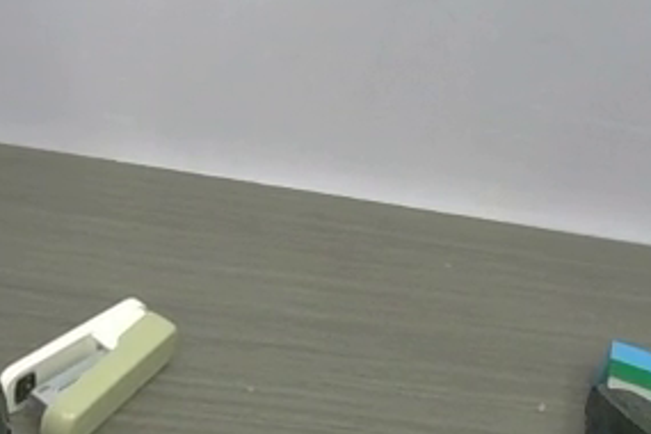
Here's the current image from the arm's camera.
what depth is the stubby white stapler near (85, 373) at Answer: 20.8 inches.
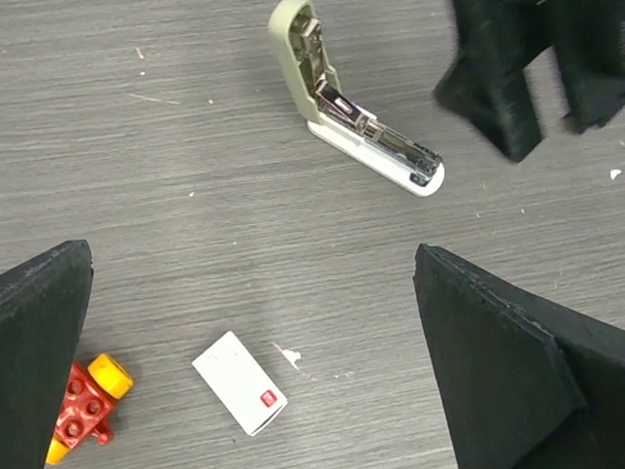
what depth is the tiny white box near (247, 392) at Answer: 13.1 inches.
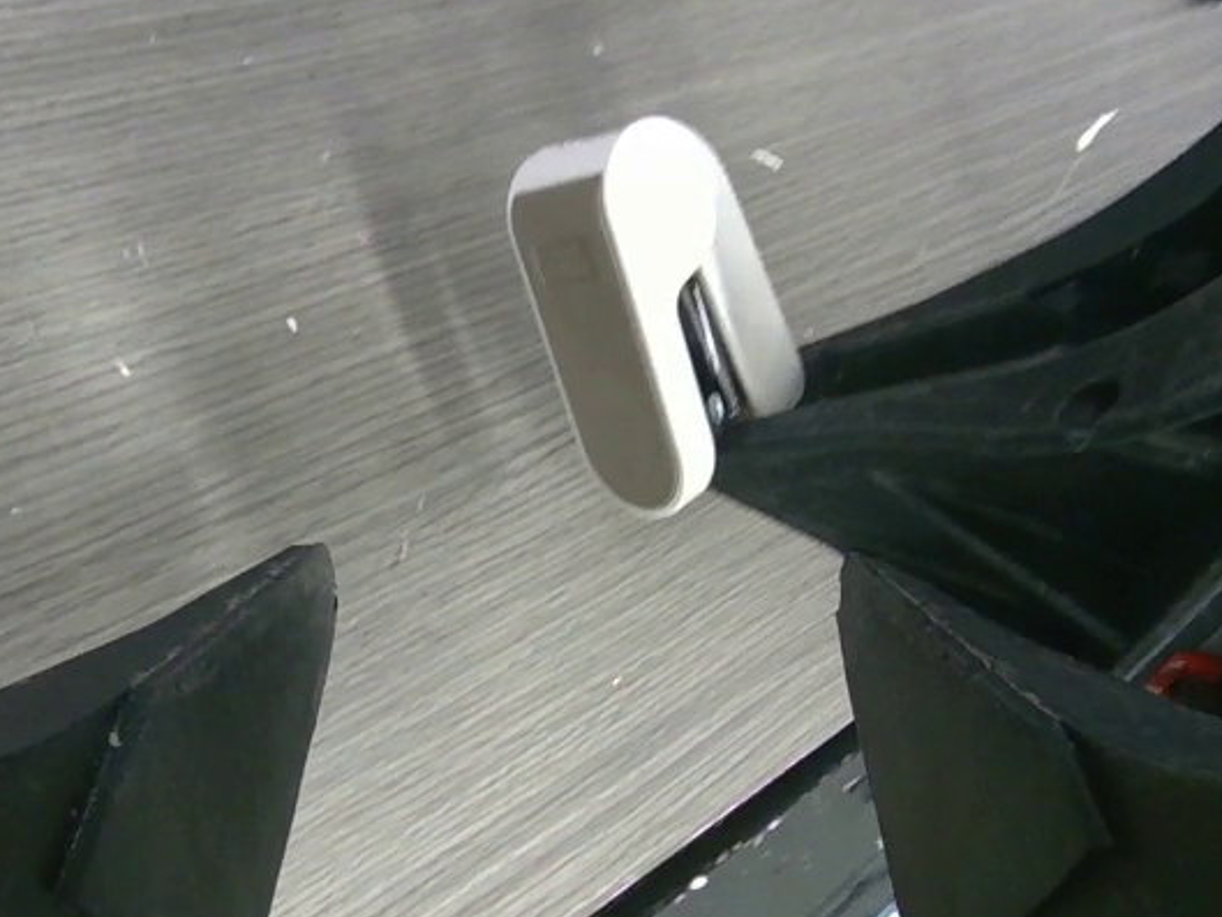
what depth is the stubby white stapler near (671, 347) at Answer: 6.5 inches.
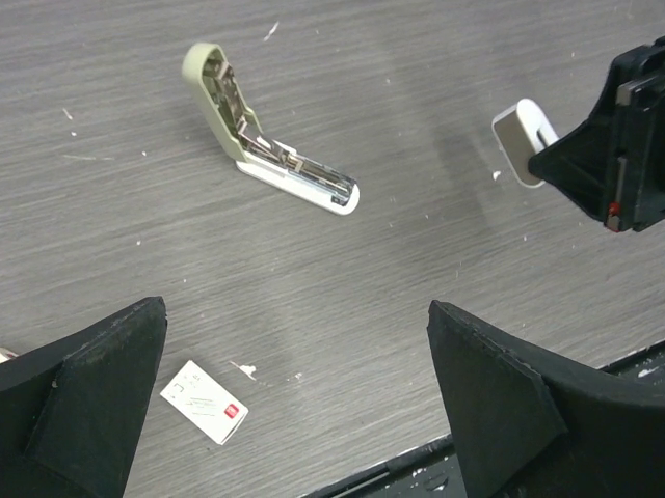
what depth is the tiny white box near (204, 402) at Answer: 12.3 inches.
